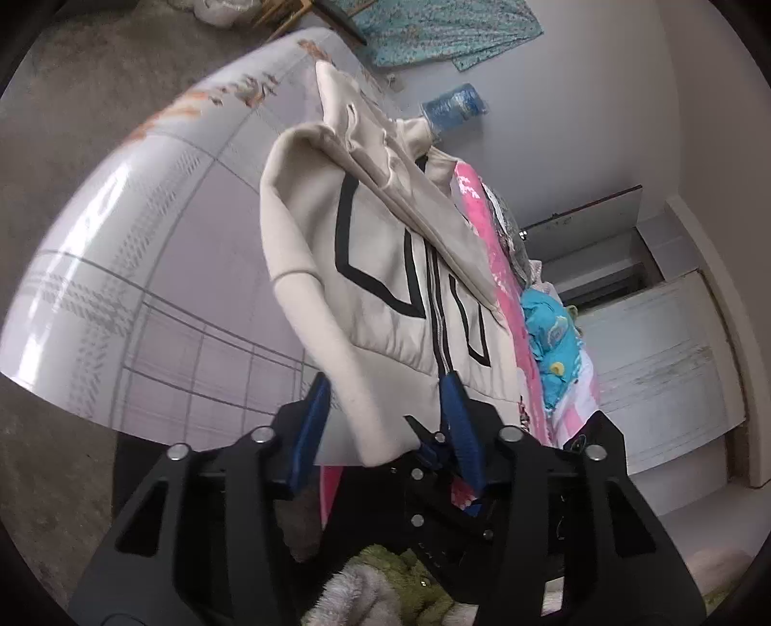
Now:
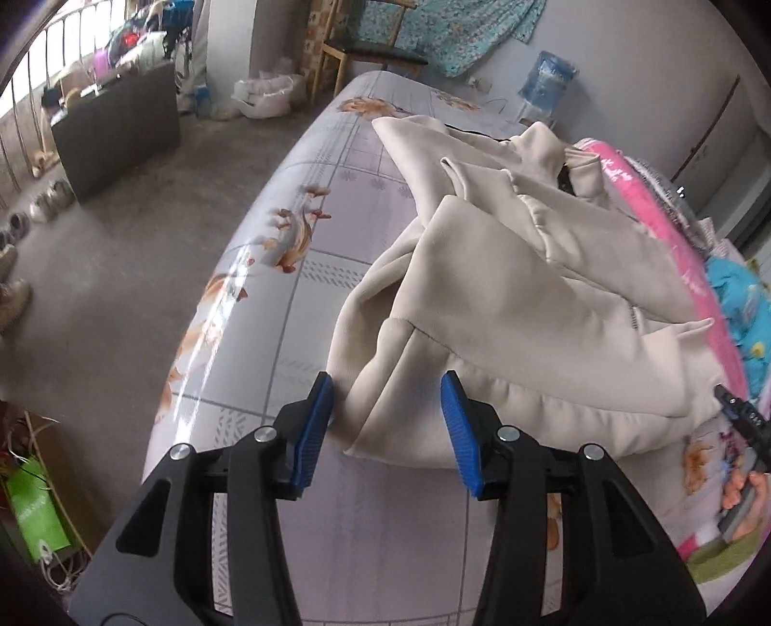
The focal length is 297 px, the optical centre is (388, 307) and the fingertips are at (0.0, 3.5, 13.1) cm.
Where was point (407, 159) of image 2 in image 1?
[330, 92]
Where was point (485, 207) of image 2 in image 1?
[360, 140]
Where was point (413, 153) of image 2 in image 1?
[334, 91]
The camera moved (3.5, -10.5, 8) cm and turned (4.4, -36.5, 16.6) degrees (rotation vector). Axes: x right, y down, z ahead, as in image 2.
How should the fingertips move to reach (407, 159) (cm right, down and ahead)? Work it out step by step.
Match in image 1: (330, 92)
Lens distortion: too large to triangulate
Depth by eye ≈ 21.6 cm
Right of the camera ≈ 1.6 cm
Down from the camera ≈ -11.8 cm
Offset = (right, down, depth) − fingertips = (1.6, -11.8, 21.6) − (0.0, 3.5, 13.1) = (1.6, -15.3, 8.5) cm
Between the fingers? no
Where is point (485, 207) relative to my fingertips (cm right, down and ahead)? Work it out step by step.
Match in image 1: (360, 140)
Lens distortion: too large to triangulate
Depth by eye ≈ 21.0 cm
Right of the camera ≈ 7.4 cm
Down from the camera ≈ -7.7 cm
Offset = (right, down, depth) − fingertips = (7.4, -7.7, 21.0) − (0.0, 3.5, 13.1) = (7.4, -11.2, 7.9) cm
Between the fingers? no
